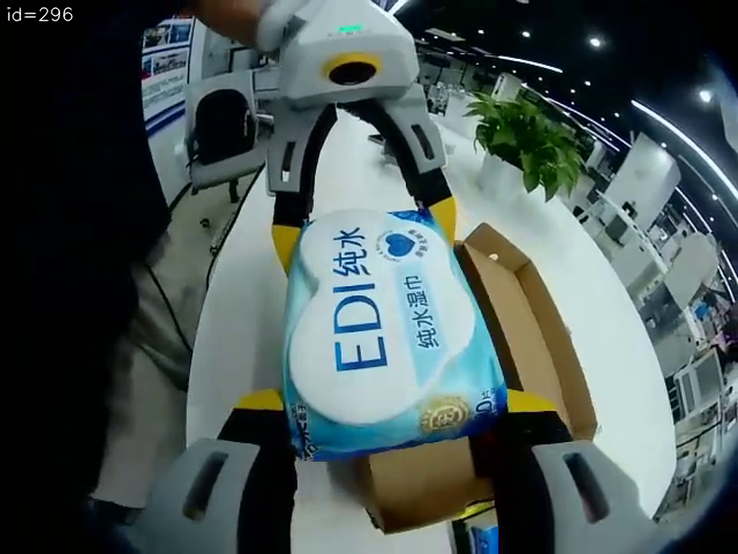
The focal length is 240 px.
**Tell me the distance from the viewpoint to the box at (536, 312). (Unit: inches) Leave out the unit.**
13.1

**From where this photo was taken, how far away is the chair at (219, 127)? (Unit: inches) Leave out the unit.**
33.5

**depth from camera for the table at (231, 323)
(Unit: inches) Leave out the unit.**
10.1

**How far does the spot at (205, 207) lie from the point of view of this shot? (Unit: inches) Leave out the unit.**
50.8

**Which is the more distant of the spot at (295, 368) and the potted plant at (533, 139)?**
potted plant at (533, 139)

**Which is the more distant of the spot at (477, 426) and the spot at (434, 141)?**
spot at (434, 141)

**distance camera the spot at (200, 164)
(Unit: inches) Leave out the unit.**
35.4

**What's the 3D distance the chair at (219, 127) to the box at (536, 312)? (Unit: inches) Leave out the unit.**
59.5

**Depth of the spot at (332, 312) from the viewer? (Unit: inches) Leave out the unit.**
3.5

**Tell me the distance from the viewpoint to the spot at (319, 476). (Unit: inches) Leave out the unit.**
7.0

